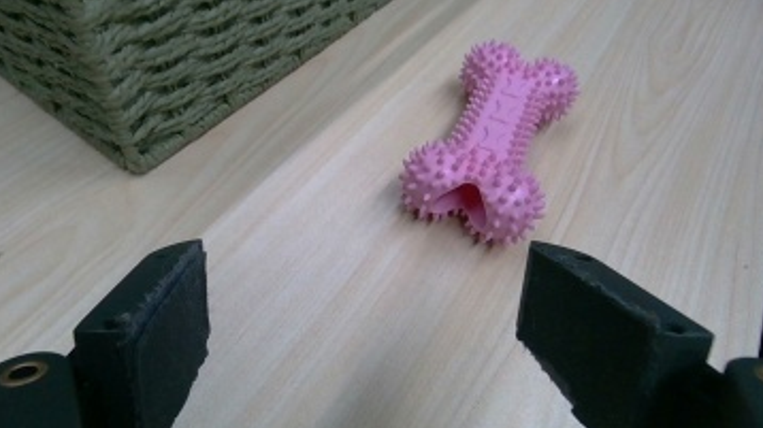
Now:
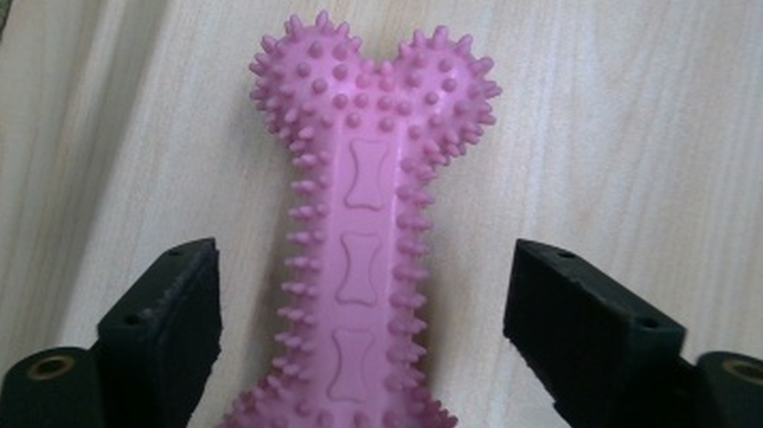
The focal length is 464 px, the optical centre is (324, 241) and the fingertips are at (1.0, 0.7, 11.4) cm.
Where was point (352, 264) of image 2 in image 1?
[488, 135]
